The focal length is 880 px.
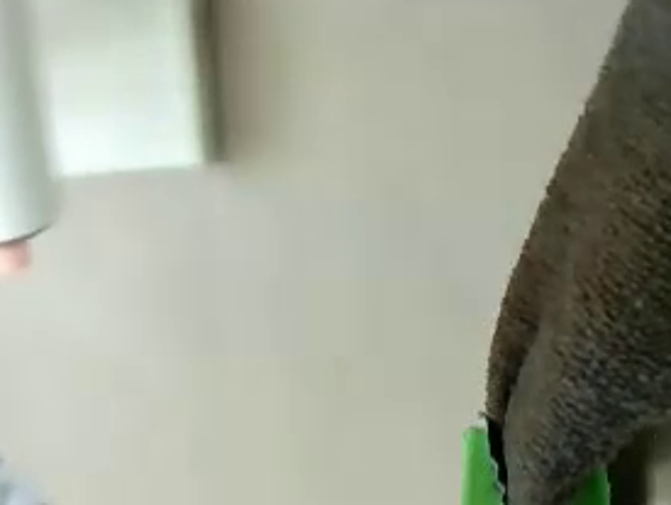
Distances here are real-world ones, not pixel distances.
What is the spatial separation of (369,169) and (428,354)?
0.067 metres

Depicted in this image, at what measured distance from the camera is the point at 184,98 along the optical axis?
0.338 meters

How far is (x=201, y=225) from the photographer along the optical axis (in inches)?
15.40

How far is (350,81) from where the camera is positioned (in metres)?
0.299

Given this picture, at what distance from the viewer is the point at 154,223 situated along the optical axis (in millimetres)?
418

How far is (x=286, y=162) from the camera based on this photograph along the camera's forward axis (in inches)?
13.19

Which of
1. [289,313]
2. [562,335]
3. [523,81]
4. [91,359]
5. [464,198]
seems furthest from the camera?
[91,359]

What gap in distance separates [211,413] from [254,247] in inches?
4.28

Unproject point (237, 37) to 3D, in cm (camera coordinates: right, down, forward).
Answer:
(-3.9, -8.2, 33.7)

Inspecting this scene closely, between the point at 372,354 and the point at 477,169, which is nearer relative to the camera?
the point at 477,169

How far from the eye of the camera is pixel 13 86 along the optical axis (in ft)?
0.819

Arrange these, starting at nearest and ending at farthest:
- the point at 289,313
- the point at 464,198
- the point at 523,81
the point at 523,81, the point at 464,198, the point at 289,313

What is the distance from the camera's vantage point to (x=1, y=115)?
0.249 metres

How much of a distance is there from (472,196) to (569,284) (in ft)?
0.503

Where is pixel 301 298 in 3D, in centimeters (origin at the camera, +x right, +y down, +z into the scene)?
(-1.4, 1.8, 35.2)

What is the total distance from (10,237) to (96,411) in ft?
0.979

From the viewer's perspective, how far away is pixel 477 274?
28.1 cm

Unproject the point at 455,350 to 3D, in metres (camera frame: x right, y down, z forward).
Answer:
(0.040, 0.033, 0.298)

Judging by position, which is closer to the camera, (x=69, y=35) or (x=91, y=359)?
(x=69, y=35)

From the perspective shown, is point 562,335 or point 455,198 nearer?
point 562,335

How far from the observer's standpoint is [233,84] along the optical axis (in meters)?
0.347

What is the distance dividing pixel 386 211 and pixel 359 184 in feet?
0.047

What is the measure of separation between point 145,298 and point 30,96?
0.204 metres
